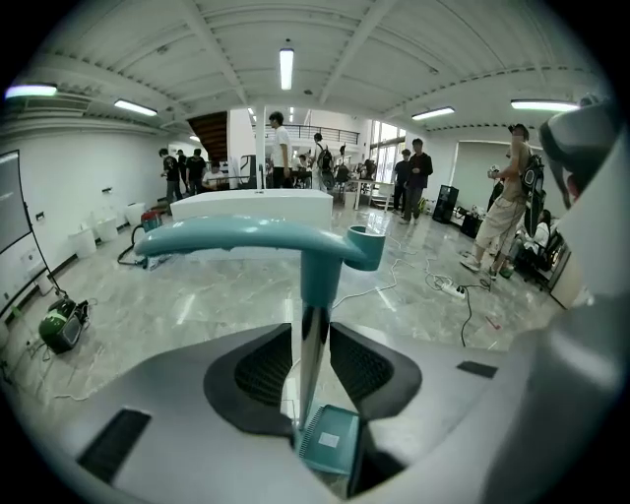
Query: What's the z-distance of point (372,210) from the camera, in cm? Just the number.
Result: 395.5
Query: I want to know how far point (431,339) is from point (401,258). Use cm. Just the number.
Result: 103.3
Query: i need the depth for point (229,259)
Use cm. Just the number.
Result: 135.1
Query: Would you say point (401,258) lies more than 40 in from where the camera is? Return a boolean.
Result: True
